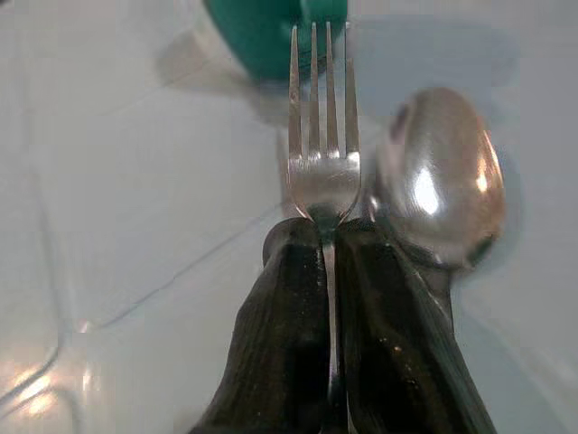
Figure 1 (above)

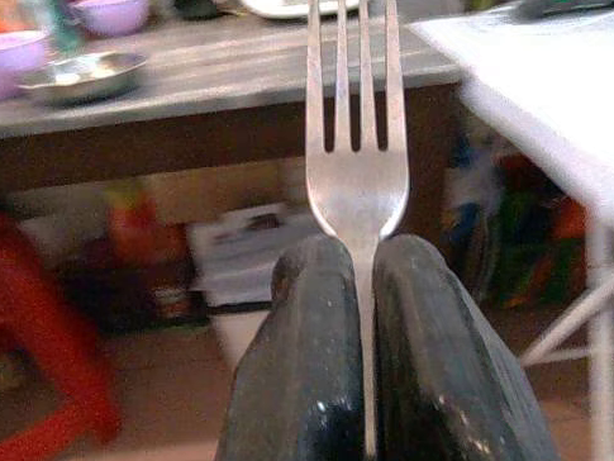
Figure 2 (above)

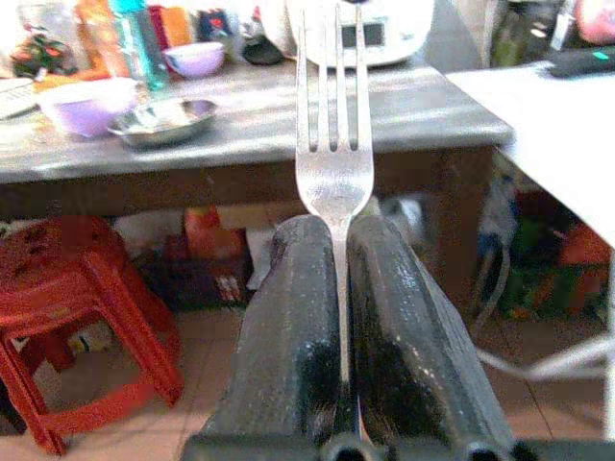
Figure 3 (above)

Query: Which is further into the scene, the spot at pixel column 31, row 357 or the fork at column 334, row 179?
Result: spot at pixel column 31, row 357
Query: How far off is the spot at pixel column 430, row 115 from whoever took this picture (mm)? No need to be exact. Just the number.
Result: 515
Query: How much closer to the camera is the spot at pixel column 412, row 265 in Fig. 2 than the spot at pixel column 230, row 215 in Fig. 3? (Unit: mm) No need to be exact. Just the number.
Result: 1004
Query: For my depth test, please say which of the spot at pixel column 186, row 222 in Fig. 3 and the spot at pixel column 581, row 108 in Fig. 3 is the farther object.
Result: spot at pixel column 186, row 222 in Fig. 3
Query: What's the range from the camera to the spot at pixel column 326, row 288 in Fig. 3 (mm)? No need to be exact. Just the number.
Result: 67
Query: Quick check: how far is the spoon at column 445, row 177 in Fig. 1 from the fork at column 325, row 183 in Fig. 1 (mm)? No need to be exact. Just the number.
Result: 34
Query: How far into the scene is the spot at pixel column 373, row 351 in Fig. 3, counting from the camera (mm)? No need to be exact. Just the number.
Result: 63
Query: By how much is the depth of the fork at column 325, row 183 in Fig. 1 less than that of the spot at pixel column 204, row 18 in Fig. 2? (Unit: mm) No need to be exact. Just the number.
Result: 951
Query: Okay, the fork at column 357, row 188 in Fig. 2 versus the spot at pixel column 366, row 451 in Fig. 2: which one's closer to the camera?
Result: spot at pixel column 366, row 451 in Fig. 2
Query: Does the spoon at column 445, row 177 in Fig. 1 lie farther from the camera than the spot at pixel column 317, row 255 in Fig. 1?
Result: yes
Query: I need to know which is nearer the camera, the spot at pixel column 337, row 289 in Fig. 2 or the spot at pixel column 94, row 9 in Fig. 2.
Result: spot at pixel column 337, row 289 in Fig. 2
